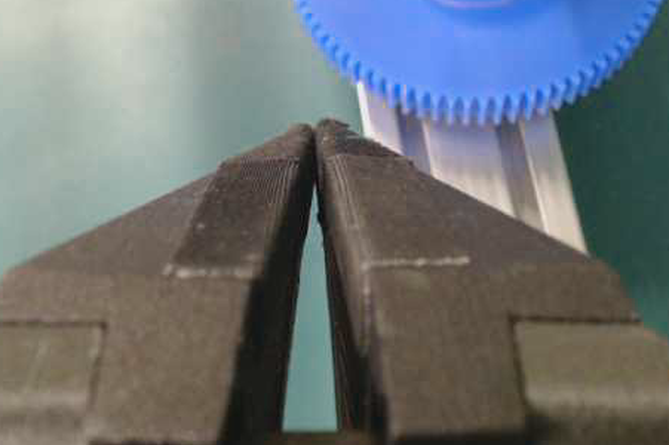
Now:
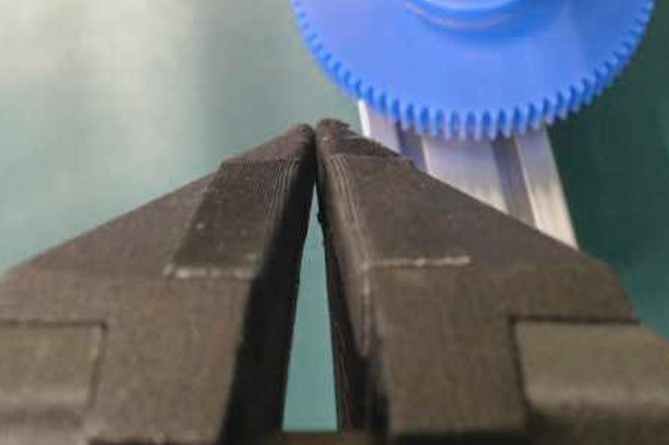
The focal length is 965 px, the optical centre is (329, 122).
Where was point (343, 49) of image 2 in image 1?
[342, 29]
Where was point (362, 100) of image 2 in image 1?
[361, 82]
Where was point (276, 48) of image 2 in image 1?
[270, 20]
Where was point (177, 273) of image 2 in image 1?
on the gripper
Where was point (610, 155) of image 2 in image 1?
[617, 137]
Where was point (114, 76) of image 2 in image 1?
[101, 48]
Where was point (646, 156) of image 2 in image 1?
[653, 139]
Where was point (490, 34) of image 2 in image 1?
[496, 15]
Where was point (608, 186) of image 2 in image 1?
[615, 170]
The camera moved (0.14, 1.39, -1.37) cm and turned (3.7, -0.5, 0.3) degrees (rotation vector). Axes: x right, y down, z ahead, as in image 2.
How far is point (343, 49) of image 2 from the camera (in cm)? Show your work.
Same point in image 1: (342, 29)
Lens distortion: small
Corrected for the turn = (342, 29) rotated by (-3.7, 0.5, -0.3) degrees = (350, 91)
Parallax in y = 91 - 49 = 42 px
Pixels from centre = 91 - 122 = -31 px
Depth = (focal length × move down - pixels from centre × move ahead) / parallax = (965 × 1.39 - (-31) × (-1.37)) / 42 = (1341.35 - 42.47) / 42 = 1298.88 / 42 = 30.9 cm
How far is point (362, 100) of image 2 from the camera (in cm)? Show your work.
Same point in image 1: (361, 82)
Lens distortion: small
Corrected for the turn = (361, 82) rotated by (-3.7, 0.5, -0.3) degrees = (369, 144)
Parallax in y = 144 - 100 = 44 px
Pixels from centre = 144 - 122 = 22 px
Depth = (focal length × move down - pixels from centre × move ahead) / parallax = (965 × 1.39 - 22 × (-1.37)) / 44 = (1341.35 - (-30.14)) / 44 = 1371.49 / 44 = 31.2 cm
